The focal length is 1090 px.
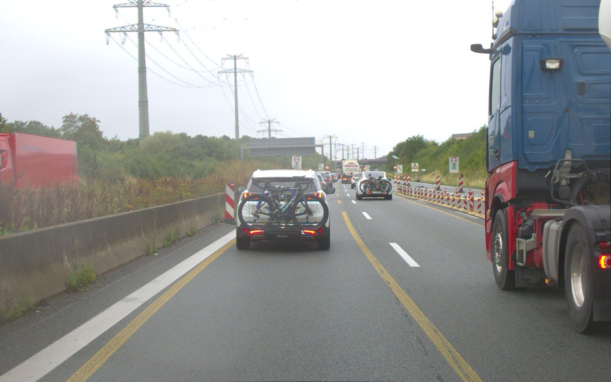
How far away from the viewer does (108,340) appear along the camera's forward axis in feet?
32.3

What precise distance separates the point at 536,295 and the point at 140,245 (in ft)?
26.3

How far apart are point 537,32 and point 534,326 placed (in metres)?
3.58

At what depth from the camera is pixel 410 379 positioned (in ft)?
26.5

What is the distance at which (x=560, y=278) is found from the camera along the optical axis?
1271 cm

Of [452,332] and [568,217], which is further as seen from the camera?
[568,217]

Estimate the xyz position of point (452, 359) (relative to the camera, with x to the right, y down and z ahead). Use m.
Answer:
(1.22, 1.41, 8.96)

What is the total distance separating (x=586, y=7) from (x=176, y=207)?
12.5 meters

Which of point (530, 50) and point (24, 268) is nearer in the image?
point (24, 268)

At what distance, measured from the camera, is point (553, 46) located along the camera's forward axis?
41.4 ft

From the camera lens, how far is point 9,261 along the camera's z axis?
11.3 m

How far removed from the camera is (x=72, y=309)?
1211cm

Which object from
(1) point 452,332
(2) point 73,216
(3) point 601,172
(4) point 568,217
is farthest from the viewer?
(2) point 73,216

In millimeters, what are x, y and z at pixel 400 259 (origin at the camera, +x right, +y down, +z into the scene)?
(1697, 1263, 19161)

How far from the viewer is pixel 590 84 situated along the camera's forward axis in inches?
495

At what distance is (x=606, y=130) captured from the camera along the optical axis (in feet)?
41.2

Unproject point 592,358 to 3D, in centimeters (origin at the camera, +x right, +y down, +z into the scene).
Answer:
(241, 142, 910)

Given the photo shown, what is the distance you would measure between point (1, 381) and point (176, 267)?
9448 millimetres

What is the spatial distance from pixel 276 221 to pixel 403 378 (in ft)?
38.2

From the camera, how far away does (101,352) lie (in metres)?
9.23

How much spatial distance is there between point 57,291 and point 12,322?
2.17 meters

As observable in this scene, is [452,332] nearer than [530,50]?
Yes

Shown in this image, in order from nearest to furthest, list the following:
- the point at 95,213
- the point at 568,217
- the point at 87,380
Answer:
1. the point at 87,380
2. the point at 568,217
3. the point at 95,213
